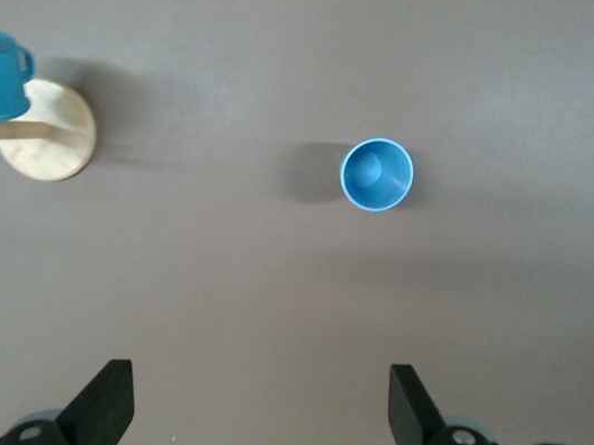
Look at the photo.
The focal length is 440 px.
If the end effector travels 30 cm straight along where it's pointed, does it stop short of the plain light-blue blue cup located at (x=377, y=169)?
Yes.
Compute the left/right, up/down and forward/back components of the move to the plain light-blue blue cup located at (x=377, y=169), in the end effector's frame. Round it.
Right by 12 cm, up by 10 cm, forward by 42 cm.
